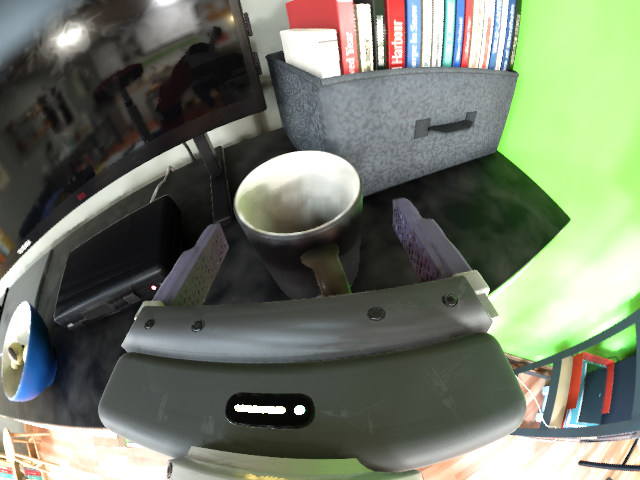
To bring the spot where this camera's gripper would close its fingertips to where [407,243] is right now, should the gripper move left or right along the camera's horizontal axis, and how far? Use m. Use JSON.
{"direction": "right", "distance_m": 0.056}

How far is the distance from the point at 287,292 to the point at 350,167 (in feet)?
0.35

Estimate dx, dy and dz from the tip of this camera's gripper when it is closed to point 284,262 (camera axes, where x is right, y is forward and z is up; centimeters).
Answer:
(-1.2, -1.3, -2.3)

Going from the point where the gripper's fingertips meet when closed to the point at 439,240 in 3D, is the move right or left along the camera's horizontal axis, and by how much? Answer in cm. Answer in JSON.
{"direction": "right", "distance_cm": 6.3}

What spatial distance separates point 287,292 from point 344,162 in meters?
0.11

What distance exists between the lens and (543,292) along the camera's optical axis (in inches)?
19.16

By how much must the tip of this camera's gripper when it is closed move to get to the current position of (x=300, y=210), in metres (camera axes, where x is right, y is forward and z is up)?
(-0.008, 0.056, 0.015)

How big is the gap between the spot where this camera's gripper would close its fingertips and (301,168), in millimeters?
49

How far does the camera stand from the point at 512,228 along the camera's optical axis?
21.3 centimetres

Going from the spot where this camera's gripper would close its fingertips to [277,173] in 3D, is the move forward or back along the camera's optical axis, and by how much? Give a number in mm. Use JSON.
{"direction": "forward", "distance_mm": 20}

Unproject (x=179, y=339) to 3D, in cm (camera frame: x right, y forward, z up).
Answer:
(-4.0, 5.8, -2.9)

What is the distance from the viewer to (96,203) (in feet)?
1.30

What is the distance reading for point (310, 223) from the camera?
0.732 feet

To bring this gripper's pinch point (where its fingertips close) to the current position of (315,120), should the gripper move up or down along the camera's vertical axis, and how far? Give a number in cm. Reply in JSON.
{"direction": "up", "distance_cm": 9.4}

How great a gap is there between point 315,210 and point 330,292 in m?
0.11

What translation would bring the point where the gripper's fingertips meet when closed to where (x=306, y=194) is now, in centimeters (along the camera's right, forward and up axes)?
(-0.2, 4.3, 2.7)

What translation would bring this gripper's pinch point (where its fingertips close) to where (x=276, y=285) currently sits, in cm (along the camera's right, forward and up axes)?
(-3.0, 6.0, -5.1)

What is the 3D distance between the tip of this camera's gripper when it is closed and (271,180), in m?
0.05

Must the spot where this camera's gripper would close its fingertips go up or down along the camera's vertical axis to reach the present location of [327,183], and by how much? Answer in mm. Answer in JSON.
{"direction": "up", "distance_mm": 33}

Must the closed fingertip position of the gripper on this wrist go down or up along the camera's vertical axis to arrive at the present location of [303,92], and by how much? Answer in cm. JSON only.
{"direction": "up", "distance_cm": 12.4}
